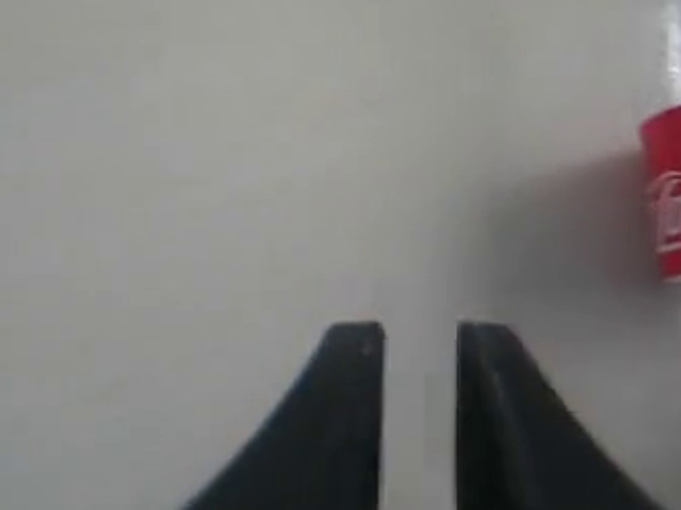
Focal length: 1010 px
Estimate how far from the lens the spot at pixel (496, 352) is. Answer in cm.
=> 10.8
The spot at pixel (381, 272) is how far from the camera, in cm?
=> 31.9
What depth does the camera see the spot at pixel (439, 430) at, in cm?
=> 31.1
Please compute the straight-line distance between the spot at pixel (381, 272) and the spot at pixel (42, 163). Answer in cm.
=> 11.3
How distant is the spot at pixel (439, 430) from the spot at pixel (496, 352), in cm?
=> 20.8
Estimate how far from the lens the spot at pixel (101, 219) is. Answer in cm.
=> 32.6
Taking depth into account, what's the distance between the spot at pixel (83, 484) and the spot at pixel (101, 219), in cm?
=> 7.8
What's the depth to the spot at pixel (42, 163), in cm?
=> 33.0
